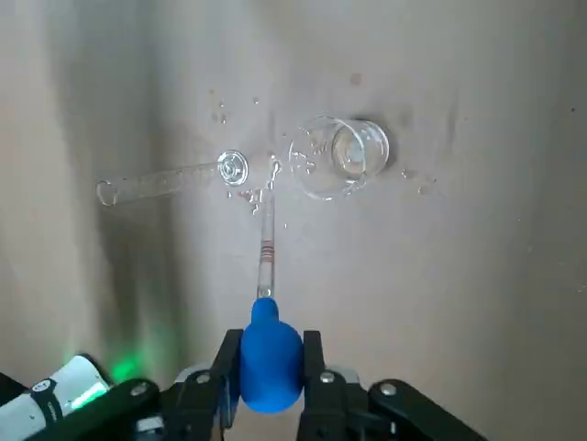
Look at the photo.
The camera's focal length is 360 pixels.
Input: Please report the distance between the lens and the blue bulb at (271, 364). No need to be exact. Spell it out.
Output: thirteen centimetres
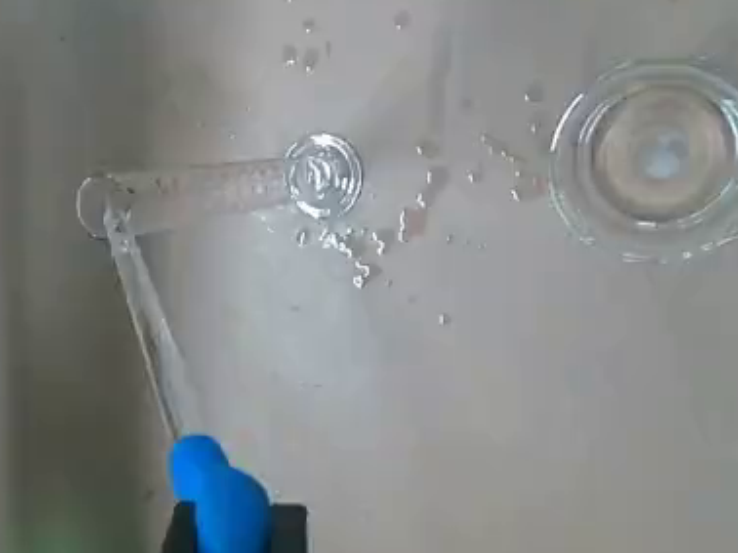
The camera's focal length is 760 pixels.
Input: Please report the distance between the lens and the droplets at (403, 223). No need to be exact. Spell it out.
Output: fifty-three centimetres
